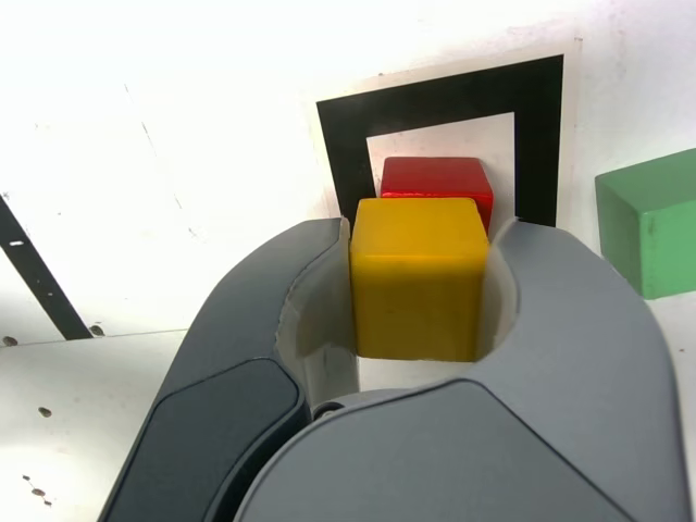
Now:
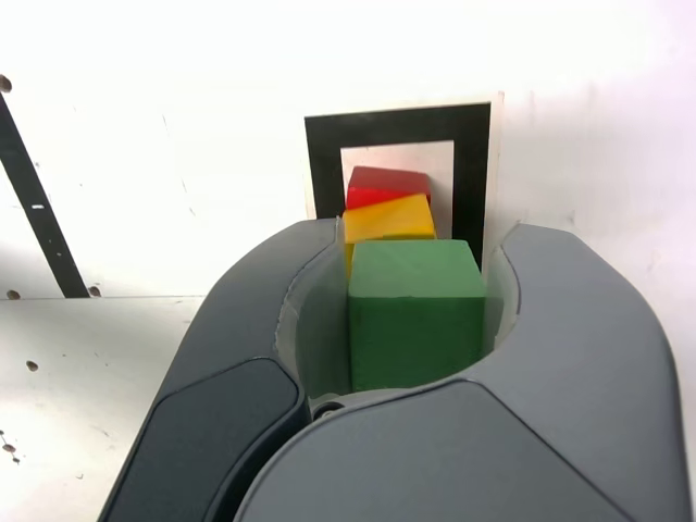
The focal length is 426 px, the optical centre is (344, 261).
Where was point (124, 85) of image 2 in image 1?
[88, 87]
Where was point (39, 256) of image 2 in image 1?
[29, 298]
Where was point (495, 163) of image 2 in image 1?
[570, 136]
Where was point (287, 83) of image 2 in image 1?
[289, 60]
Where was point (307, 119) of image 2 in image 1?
[319, 104]
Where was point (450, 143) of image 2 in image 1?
[509, 116]
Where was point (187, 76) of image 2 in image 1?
[162, 67]
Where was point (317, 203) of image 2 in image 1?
[341, 206]
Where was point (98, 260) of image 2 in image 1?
[94, 297]
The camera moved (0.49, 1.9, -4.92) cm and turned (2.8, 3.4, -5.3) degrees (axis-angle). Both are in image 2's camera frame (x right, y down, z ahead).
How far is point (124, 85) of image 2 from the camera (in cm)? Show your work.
Same point in image 1: (88, 87)
Lens distortion: small
Without the rotation = (88, 87) rotated by (-2.8, -3.4, 5.3) degrees = (75, 81)
Shift in x = 75 - 124 = -49 px
Pixels from centre = 75 - 344 = -269 px
Depth = (focal length * move right - pixels from centre * move ahead) / shift = (426 * 0.49 - (-269) * (-4.92)) / (-49) = (208.74 - 1323.48) / (-49) = -1114.74 / (-49) = 22.7 cm
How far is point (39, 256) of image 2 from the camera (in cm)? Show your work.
Same point in image 1: (29, 298)
Lens distortion: small
Without the rotation = (29, 298) rotated by (-2.8, -3.4, 5.3) degrees = (-16, 289)
Shift in x = -16 - 39 = -55 px
Pixels from centre = -16 - 344 = -360 px
Depth = (focal length * move right - pixels from centre * move ahead) / shift = (426 * 0.49 - (-360) * (-4.92)) / (-55) = (208.74 - 1771.2) / (-55) = -1562.46 / (-55) = 28.4 cm
